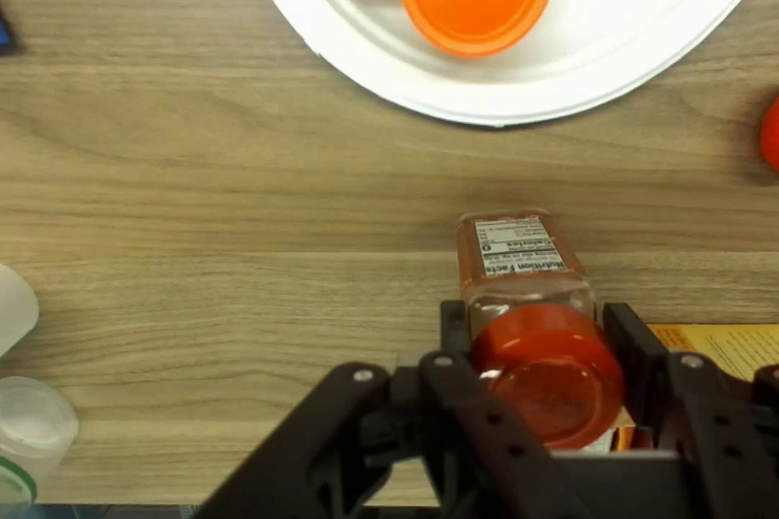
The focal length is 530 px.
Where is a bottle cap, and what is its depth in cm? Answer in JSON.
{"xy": [544, 354], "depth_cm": 14.0}
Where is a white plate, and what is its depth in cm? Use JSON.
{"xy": [599, 44], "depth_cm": 21.6}
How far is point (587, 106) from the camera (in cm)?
21.8
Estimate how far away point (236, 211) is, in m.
0.259
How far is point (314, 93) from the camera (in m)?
0.237
